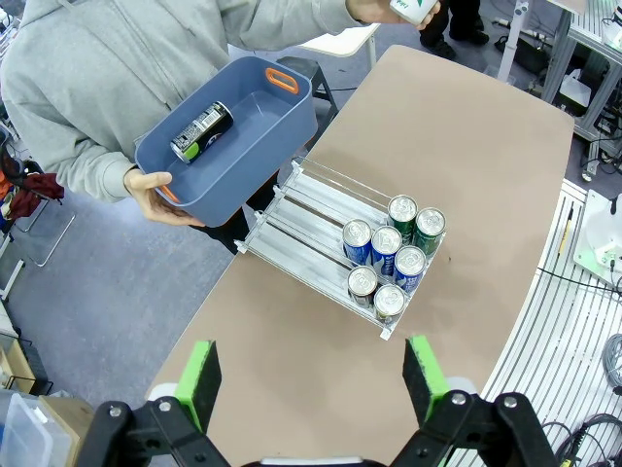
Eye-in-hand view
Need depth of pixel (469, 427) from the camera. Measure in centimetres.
Roughly 9 cm.

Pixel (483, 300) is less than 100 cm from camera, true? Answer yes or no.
yes

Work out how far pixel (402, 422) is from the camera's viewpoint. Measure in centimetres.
I'd estimate 58 cm.

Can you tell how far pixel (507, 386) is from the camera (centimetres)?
Its depth is about 67 cm.

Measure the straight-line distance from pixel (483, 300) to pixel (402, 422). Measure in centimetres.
About 29 cm apart.

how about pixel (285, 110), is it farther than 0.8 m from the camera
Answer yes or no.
no

